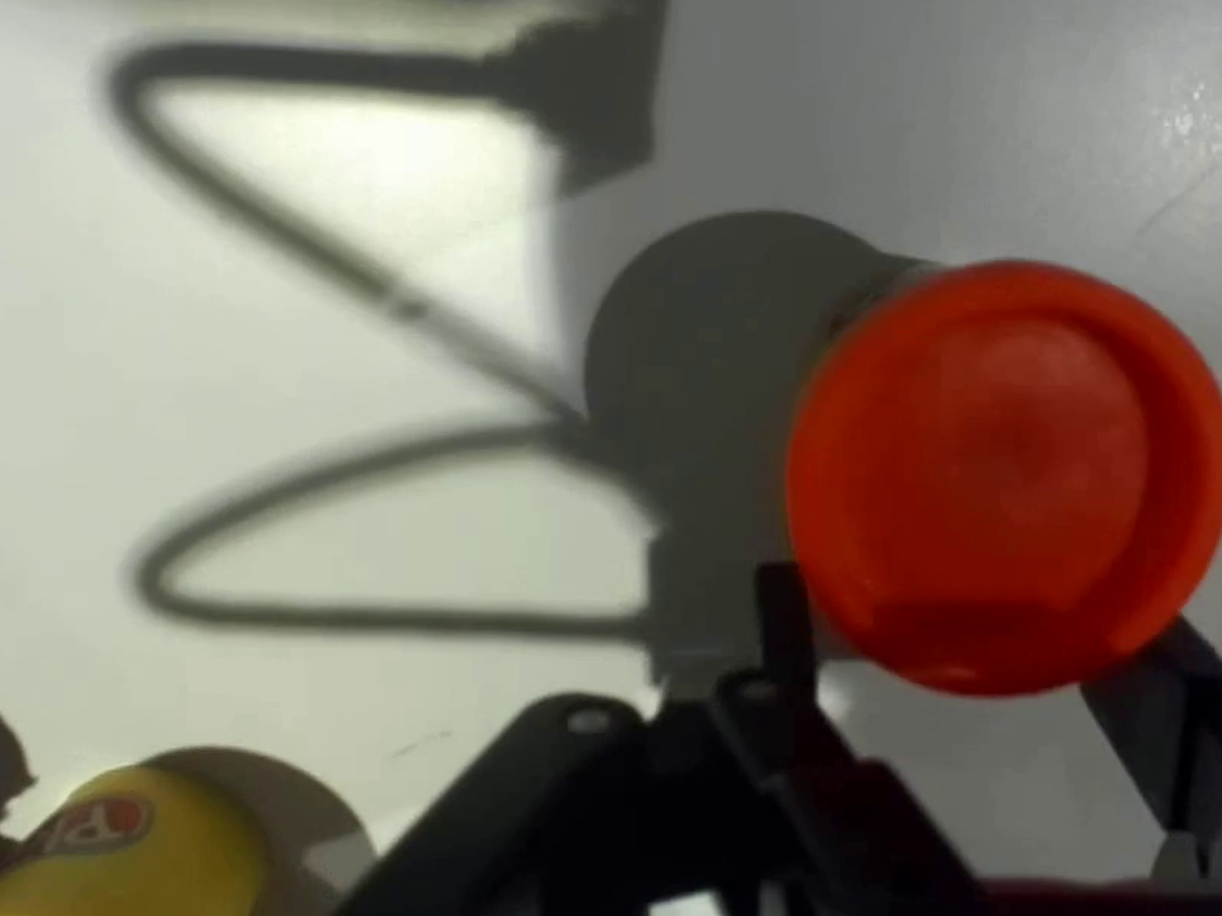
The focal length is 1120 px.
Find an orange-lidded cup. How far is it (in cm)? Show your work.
Location: (1012, 428)
Endpoints: (1008, 262), (1008, 693)
Apparent span = 693 − 262 = 431 px
True span ≈ 5.4 cm
Distance = focal length × true span ÷ apparent span = 1120 × 5.4 ÷ 431 = 14.0 cm
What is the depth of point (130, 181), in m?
0.16
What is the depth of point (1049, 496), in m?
0.14
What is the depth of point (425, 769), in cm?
19.5
